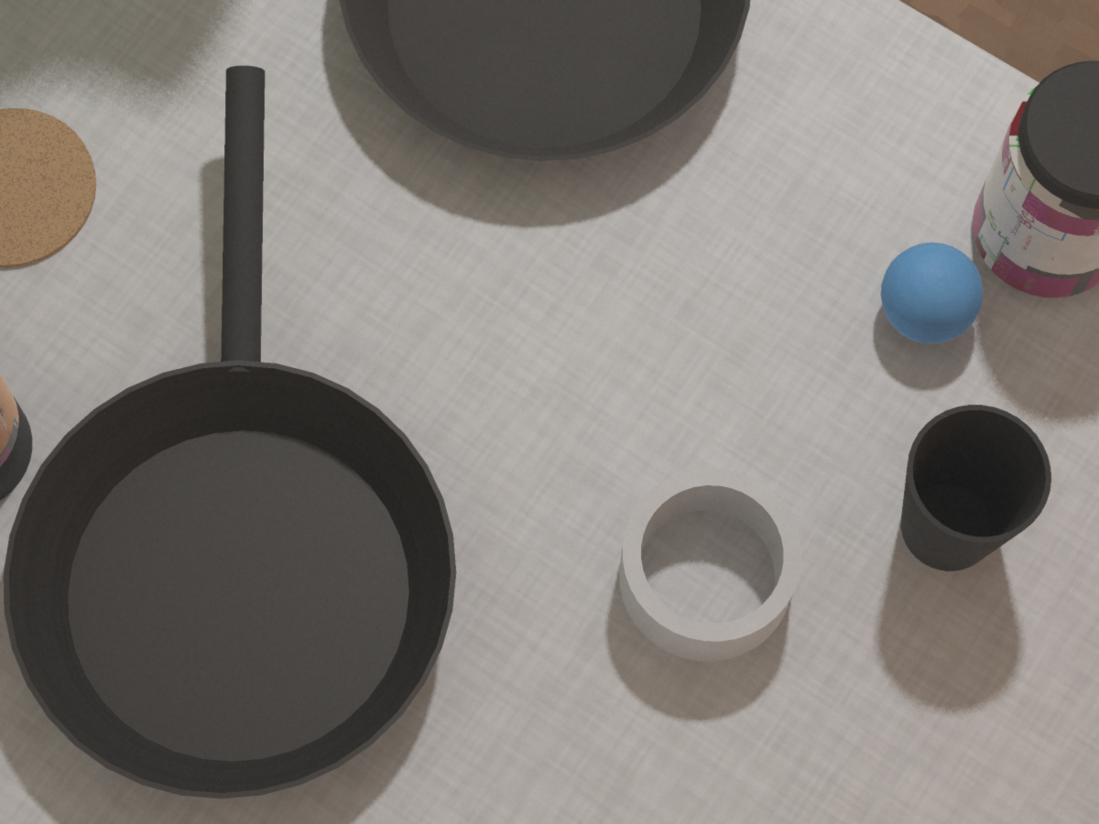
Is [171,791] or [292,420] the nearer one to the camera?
[171,791]

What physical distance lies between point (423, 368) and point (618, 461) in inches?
4.84

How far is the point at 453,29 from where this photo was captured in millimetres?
1441

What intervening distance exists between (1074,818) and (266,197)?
1.873 ft

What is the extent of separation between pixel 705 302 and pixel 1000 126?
20.8 cm

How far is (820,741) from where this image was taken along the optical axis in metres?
1.311

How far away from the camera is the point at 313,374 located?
4.355 ft

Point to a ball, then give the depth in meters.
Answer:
[931,293], 1.336 meters

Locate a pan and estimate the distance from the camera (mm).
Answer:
(230,554), 1337 mm

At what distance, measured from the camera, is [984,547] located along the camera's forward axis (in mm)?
1260

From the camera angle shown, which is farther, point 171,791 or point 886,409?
point 886,409

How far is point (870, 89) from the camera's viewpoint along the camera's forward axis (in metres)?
1.435

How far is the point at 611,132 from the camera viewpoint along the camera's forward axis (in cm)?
142.1

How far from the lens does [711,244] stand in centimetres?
140.3

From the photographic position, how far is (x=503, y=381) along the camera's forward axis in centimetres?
137.5

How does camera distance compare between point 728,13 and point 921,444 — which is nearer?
point 921,444

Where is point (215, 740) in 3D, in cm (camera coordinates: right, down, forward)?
(-17.9, 17.6, 130.4)

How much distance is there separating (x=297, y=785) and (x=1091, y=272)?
20.46 inches

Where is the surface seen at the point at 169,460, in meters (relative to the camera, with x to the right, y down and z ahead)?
(-0.211, 0.027, 1.354)
